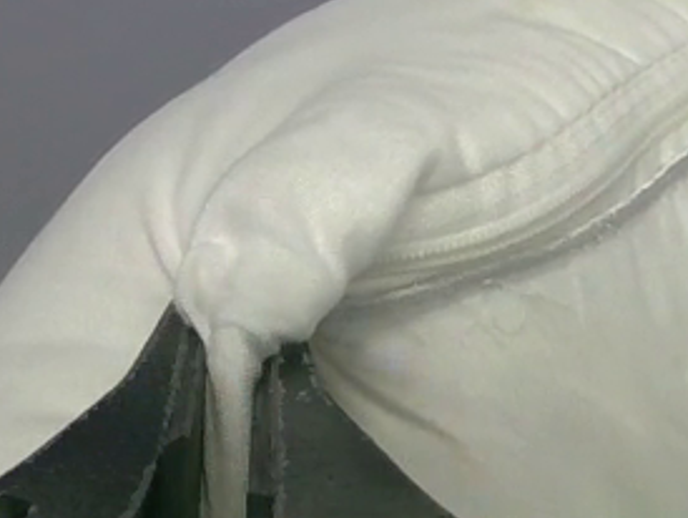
deeper of point (252, 486) and point (227, 162)	point (227, 162)
farther from viewpoint point (380, 250) vs point (528, 81)	point (528, 81)
distance camera to point (367, 348)	5.1 inches
point-to-point distance point (227, 162)–point (528, 81)	1.8 inches
distance from camera to point (340, 368)	5.1 inches
point (397, 134) distance to camera	5.0 inches
straight-line distance point (380, 250) to point (367, 348)	0.6 inches
